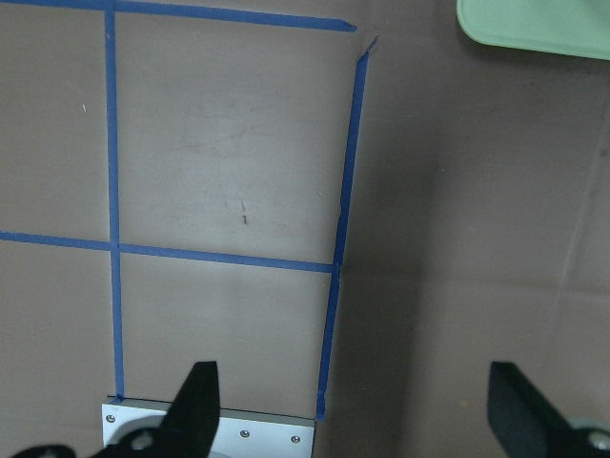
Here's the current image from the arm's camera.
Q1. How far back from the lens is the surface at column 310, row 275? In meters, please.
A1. Approx. 0.474 m

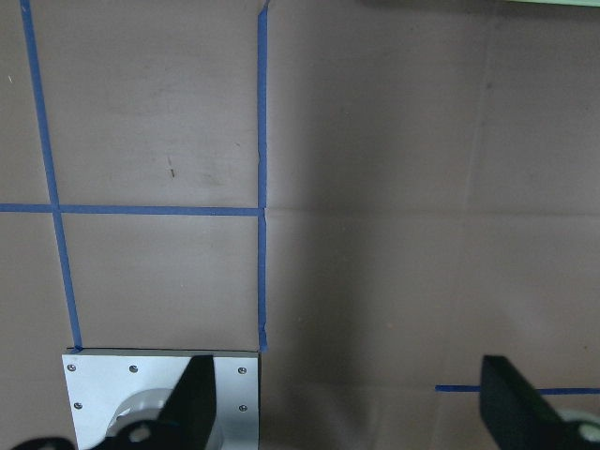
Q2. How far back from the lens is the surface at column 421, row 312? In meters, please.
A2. Approx. 0.555 m

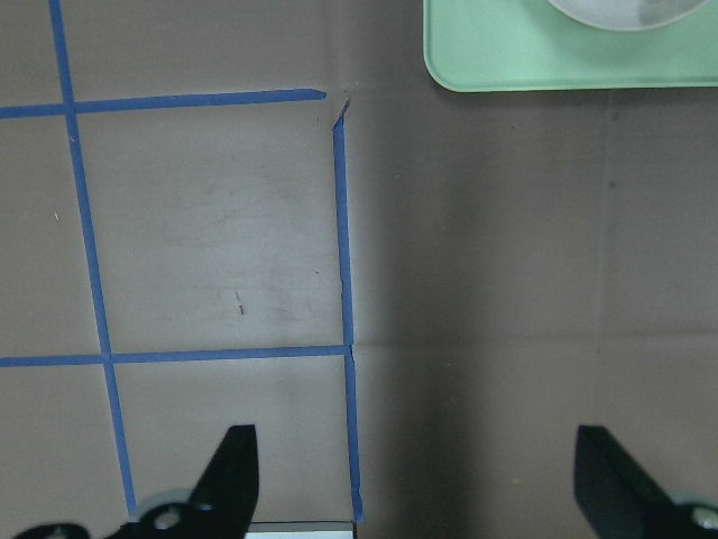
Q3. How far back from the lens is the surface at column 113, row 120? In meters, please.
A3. Approx. 0.467 m

